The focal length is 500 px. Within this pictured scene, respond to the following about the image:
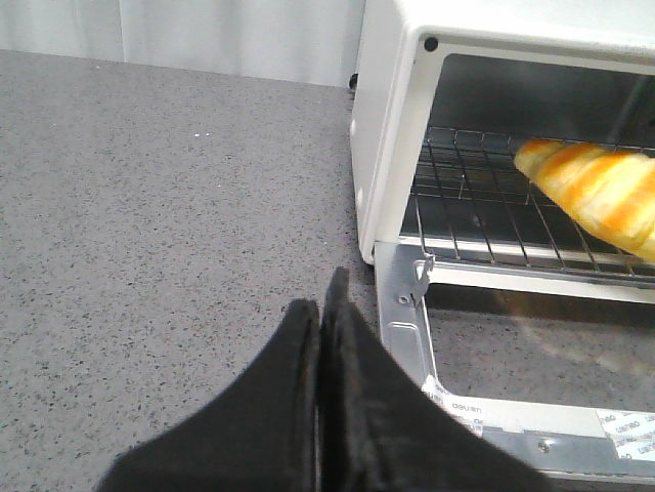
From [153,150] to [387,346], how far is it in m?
0.34

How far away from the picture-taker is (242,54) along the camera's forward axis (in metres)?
0.68

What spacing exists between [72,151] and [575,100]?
1.657 ft

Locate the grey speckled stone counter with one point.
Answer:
(154, 226)

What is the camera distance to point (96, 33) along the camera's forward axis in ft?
2.17

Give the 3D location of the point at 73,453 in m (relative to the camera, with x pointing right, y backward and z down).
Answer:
(-0.136, -0.270, 0.123)

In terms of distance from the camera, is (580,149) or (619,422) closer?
(619,422)

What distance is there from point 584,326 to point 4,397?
39.2 cm

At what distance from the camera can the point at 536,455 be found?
0.26 meters

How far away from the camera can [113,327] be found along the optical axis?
33.8cm

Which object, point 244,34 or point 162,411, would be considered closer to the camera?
point 162,411

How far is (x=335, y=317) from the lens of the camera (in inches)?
4.40

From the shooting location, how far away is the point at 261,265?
399mm

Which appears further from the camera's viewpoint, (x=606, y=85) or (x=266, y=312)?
(x=606, y=85)

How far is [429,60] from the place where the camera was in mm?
288

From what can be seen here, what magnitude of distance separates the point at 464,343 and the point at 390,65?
0.20 meters

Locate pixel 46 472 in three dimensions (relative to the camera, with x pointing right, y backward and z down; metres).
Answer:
(-0.146, -0.261, 0.128)

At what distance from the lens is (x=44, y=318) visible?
0.34 meters
